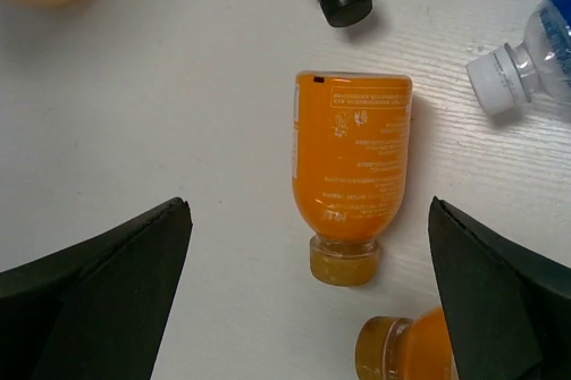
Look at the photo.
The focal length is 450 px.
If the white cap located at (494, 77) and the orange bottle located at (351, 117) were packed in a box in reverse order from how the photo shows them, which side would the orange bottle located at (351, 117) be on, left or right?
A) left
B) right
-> B) right
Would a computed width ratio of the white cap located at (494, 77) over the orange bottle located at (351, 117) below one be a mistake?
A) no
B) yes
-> A) no
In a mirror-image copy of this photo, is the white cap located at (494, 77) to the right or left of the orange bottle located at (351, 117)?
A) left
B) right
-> A) left
